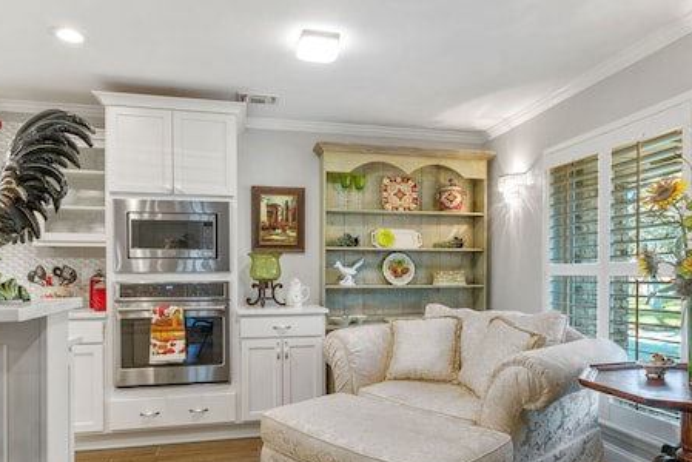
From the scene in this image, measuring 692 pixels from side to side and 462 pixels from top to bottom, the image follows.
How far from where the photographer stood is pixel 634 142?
272cm

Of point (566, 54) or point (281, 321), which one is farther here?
point (281, 321)

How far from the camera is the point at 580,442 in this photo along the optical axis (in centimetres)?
243

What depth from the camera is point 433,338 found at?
2.87 metres

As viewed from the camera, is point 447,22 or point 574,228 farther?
point 574,228

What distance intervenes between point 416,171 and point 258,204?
146cm

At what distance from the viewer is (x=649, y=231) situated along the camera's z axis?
2557 mm

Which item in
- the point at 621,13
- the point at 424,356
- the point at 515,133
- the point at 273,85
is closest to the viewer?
the point at 621,13

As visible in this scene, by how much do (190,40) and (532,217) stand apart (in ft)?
8.81

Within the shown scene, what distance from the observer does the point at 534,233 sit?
361 centimetres

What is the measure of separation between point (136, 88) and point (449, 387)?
9.46 ft

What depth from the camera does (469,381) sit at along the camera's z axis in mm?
2580

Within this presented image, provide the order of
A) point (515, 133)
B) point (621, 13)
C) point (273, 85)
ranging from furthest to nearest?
point (515, 133), point (273, 85), point (621, 13)

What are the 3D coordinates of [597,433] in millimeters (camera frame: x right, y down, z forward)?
(1440, 1164, 2573)

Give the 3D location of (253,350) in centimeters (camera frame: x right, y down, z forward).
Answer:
(-66, 86, 327)

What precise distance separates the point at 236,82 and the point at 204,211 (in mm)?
913

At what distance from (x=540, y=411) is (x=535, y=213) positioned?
72.5 inches

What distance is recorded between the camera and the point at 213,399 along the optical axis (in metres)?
3.19

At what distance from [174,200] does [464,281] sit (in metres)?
2.53

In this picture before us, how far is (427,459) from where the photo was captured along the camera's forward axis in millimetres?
1703

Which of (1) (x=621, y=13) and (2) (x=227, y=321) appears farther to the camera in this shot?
(2) (x=227, y=321)

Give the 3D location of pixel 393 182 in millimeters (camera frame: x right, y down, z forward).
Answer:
(424, -417, 4158)

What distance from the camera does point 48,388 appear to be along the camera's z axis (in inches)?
50.7
